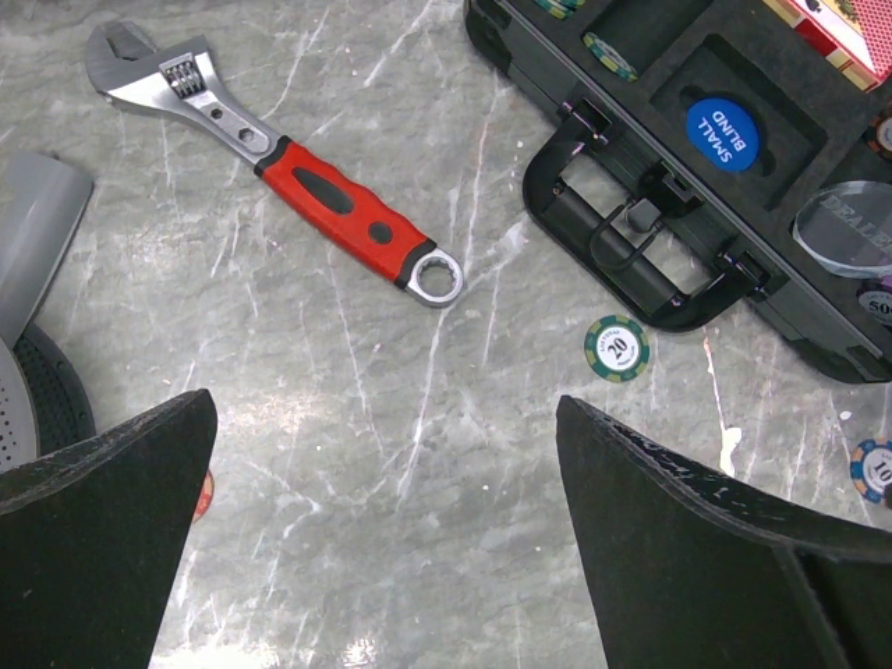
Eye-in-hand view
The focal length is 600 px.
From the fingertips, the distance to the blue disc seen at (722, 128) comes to 313 millimetres.
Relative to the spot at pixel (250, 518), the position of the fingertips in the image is higher.
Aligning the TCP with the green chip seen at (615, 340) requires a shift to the right.
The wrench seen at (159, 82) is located 283 millimetres from the end effector's fingertips.
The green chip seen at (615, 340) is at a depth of 358 millimetres.
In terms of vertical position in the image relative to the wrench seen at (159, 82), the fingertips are further down.
